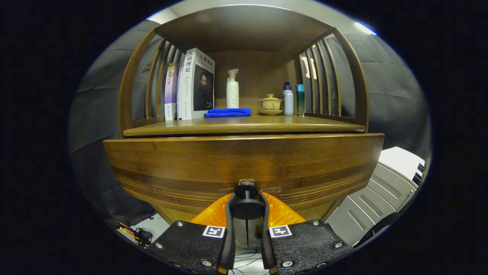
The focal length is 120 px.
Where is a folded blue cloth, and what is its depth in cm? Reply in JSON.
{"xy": [228, 112], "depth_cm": 37.0}
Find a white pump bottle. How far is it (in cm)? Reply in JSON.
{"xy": [232, 89], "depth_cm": 38.7}
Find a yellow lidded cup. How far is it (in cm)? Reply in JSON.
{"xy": [270, 103], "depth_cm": 38.4}
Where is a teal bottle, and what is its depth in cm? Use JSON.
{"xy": [300, 99], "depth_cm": 41.9}
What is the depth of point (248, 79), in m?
0.475
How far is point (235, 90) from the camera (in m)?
0.390
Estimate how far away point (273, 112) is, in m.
0.392
